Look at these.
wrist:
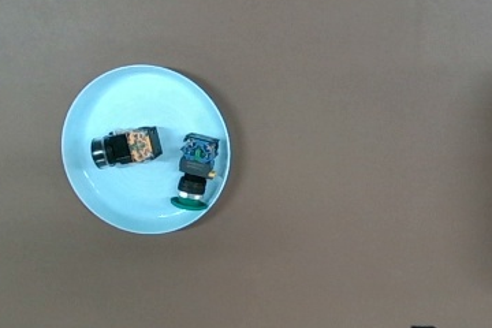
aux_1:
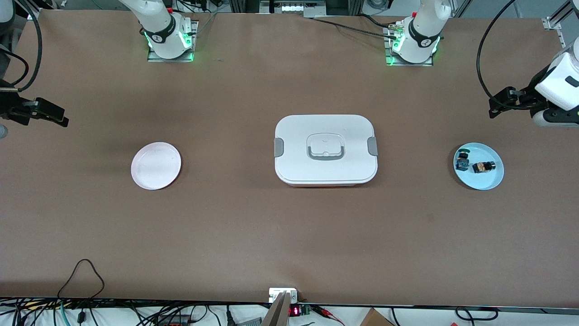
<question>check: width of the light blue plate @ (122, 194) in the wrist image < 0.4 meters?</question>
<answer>yep</answer>
